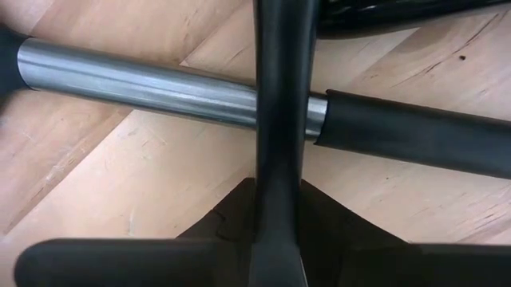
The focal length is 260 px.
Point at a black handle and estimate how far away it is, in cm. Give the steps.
Pixel: (377, 127)
Endpoints: (412, 162), (422, 107)
Size in the image = sqrt((422 - 412)^2 + (162 - 107)^2) = 56 px
Real size ≈ 1.8 cm
Distance = focal length * real size / size in the image = 260 * 1.8 / 56 = 8.4 cm
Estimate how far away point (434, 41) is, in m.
0.09
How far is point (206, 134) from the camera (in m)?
0.10
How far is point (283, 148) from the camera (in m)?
0.08
